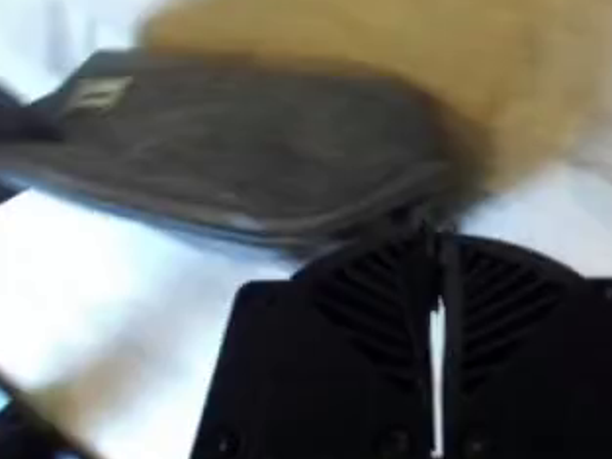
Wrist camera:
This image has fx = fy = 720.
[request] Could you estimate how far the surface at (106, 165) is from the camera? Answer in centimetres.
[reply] 30.3
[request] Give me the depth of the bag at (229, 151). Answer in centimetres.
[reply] 28.3
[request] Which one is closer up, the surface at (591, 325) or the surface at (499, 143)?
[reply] surface at (591, 325)
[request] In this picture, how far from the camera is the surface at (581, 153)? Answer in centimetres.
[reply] 26.1
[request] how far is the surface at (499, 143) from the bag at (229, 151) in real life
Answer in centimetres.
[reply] 10.7
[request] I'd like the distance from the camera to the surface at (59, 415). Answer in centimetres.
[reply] 60.3
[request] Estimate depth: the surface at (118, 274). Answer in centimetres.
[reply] 48.9
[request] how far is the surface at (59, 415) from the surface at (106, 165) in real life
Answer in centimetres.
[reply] 36.1
